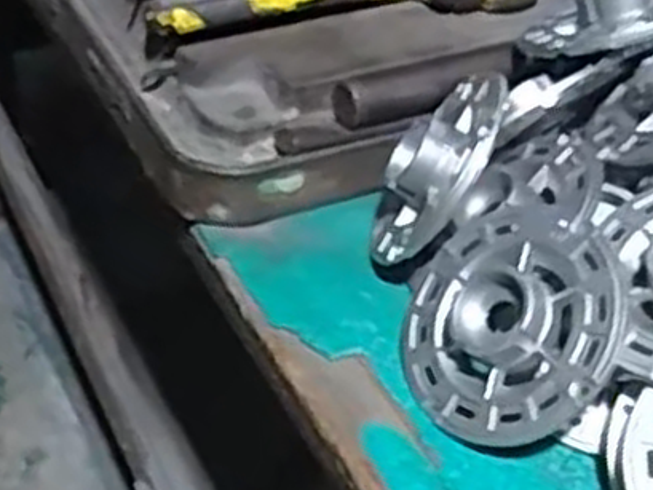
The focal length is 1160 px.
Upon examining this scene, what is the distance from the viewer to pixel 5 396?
1.429 m

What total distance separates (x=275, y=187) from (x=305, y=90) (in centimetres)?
6.0

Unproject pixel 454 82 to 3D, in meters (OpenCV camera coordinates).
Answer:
(0.069, -0.088, 0.638)

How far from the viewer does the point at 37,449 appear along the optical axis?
1.372m

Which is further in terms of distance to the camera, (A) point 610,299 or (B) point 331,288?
(B) point 331,288

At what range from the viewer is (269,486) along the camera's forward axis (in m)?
1.553

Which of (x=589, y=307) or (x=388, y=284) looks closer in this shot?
(x=589, y=307)

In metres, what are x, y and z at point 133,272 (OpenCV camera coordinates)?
(-0.270, 0.038, 1.614)

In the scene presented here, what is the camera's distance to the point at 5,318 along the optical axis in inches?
60.28

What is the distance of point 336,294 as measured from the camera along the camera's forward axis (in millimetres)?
596

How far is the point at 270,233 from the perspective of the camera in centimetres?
63.9

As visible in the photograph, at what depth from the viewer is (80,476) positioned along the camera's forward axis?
1.344 meters

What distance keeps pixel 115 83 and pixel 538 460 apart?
335mm

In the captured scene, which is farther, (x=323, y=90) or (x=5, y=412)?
(x=5, y=412)

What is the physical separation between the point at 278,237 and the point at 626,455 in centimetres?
23.4

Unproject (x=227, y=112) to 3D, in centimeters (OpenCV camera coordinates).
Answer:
(-5.5, -7.3, 64.7)

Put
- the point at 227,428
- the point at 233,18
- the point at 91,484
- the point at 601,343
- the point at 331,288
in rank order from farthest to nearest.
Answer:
the point at 227,428 > the point at 91,484 > the point at 233,18 > the point at 331,288 > the point at 601,343

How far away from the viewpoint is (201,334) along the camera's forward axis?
1573mm

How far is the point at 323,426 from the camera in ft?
1.774

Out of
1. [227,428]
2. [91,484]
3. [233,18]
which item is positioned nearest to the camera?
[233,18]

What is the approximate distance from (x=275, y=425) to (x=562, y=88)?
100.5 cm

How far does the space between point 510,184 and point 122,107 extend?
23.7cm

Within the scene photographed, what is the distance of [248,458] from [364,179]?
38.86 inches
